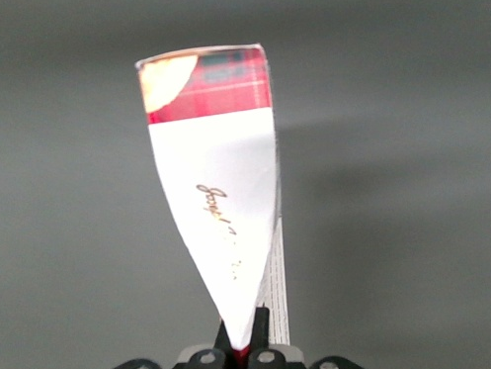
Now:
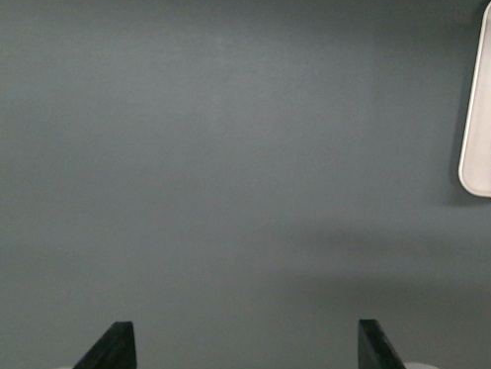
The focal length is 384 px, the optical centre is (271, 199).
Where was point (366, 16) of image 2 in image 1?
[470, 43]
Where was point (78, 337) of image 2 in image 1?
out of view
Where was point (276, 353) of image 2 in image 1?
out of view
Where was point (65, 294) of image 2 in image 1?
out of view
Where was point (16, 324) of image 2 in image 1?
out of view
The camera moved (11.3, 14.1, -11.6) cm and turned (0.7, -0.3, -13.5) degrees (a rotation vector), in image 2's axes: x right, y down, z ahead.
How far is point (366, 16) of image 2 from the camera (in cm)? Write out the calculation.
In image 1: (470, 43)
Lens distortion: small
Corrected for the turn = (470, 43) rotated by (-0.7, 0.3, 13.5) degrees = (502, 99)
Disparity in x = 502 - 366 = 136 px
Pixels from centre = 502 - 271 = 231 px
Depth = (focal length * move right - pixels from centre * move ahead) / disparity = (384 * 11.3 - 231 * (-11.6)) / 136 = (4339.2 - (-2679.6)) / 136 = 7018.8 / 136 = 51.6 cm
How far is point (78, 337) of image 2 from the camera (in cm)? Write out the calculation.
In image 1: out of view, so can't triangulate
Estimated depth: about 61.2 cm
